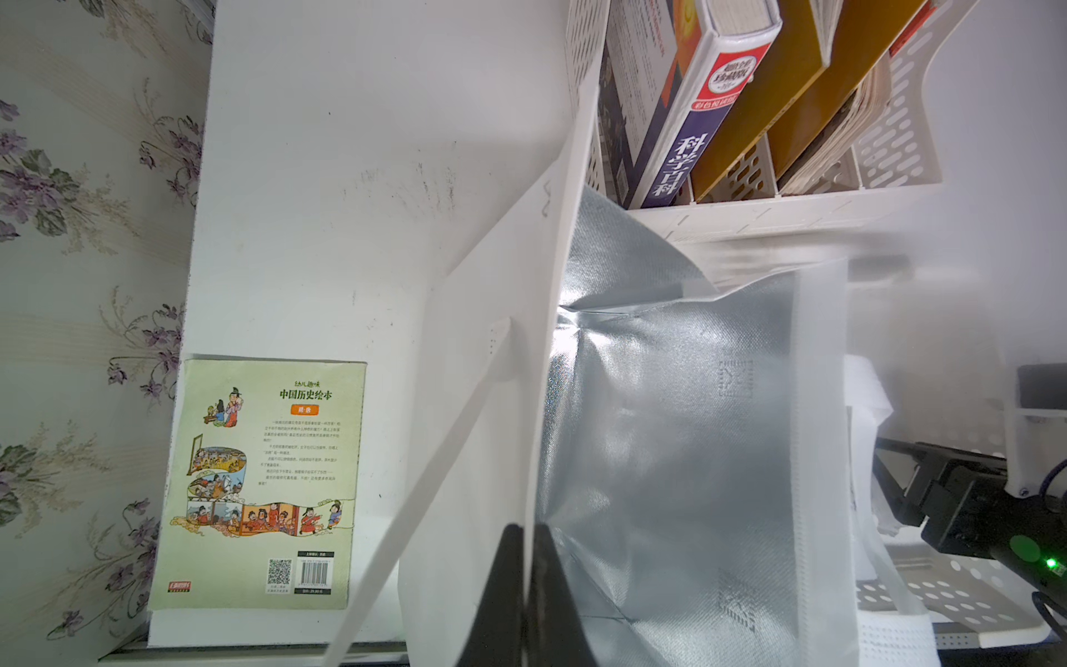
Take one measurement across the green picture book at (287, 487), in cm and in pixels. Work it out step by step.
Real size ~ 19.6 cm
Opposite edges: (168, 479), (355, 493)
Apparent size = sqrt((355 - 168)**2 + (493 - 479)**2) = 188 px
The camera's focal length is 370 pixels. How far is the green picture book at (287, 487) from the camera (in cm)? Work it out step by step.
Distance = focal length * real size / apparent size = 370 * 19.6 / 188 = 38.6 cm
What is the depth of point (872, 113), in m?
0.241
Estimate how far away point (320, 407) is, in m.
0.399
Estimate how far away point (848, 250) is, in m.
0.432
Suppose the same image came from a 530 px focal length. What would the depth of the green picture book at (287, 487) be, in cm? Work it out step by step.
Distance = focal length * real size / apparent size = 530 * 19.6 / 188 = 55.3 cm
